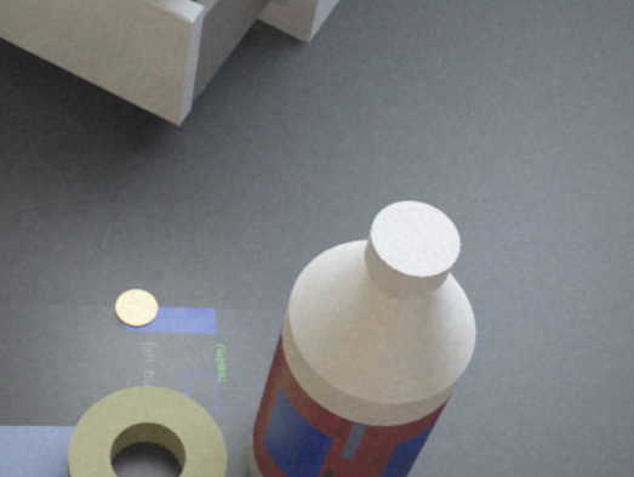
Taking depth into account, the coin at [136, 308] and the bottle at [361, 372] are 17.8 centimeters apart.
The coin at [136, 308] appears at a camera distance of 60.5 centimeters.
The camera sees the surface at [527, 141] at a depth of 70.7 centimeters.
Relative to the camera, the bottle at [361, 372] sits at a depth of 45.9 centimeters.
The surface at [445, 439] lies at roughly 59.7 centimeters from the camera.
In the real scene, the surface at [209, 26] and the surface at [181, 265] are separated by 11.5 centimeters, point to point.
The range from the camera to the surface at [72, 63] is 65.3 centimeters.
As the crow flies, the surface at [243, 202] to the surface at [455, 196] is 11.0 centimeters.
